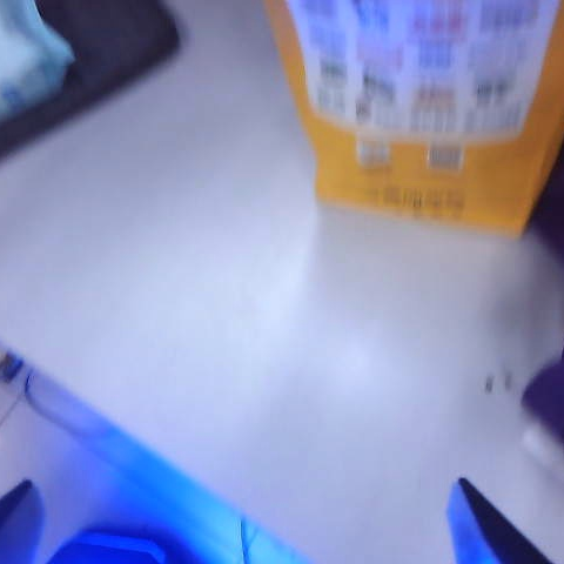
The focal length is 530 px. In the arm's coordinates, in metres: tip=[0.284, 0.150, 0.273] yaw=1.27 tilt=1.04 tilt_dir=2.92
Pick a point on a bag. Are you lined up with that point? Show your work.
Bag: at (436, 102)
Spot straight below the gripper: (339, 540)
Gap right in the image ≈ 0.061 m
Gap up in the image ≈ 0.188 m
Image right, in the arm's axes = (cos(yaw), sin(yaw)) = (cos(1.27), sin(1.27)) = (0.296, 0.955)
Image up, in the arm's axes = (-sin(yaw), cos(yaw)) = (-0.955, 0.296)
Move = gap right × image right + gap up × image up = 0.061 × (0.296, 0.955) + 0.188 × (-0.955, 0.296) = (-0.161, 0.114) m
Goal = tip + move = (0.284, 0.150) + (-0.161, 0.114) = (0.123, 0.264) m
Length of the move = √((-0.161)² + 0.114²) = 0.197 m
Lined up (within 0.02 m)? 0.197 ≥ 0.02, so no
